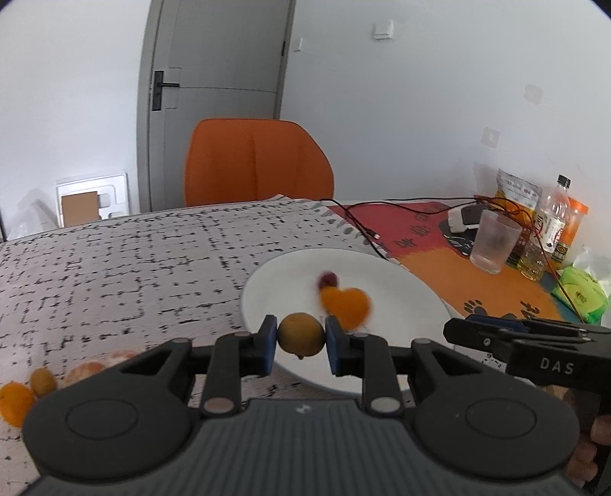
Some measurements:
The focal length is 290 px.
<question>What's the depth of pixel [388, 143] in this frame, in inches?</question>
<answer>39.4 in, roughly.</answer>
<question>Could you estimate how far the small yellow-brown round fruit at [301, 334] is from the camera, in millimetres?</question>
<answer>Roughly 131 mm.</answer>
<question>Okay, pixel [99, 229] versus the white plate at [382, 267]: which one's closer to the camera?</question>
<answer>Closer: the white plate at [382, 267]</answer>
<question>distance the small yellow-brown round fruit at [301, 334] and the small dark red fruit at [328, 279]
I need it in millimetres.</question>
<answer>Straight line: 179 mm.</answer>
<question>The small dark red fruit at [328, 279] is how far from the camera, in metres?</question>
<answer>Around 0.307 m.</answer>
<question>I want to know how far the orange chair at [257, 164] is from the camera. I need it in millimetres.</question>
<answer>Looks like 810 mm.</answer>
